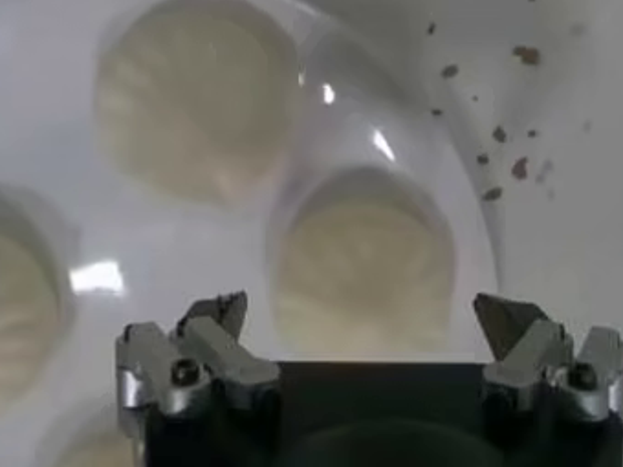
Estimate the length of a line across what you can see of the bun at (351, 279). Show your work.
Actual size ≈ 8.4 cm
Endpoints: (277, 279), (453, 279)
Apparent size = 453 − 277 = 176 px
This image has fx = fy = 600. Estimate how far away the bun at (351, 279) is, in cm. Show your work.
Distance from the camera = focal length × actual size / apparent size = 600 × 8.4 / 176 = 28.6 cm
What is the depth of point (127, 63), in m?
0.256
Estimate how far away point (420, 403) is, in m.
0.149
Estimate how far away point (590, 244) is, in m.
0.307
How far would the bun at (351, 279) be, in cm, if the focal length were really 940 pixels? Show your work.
Distance from the camera = focal length × actual size / apparent size = 940 × 8.4 / 176 = 44.9 cm
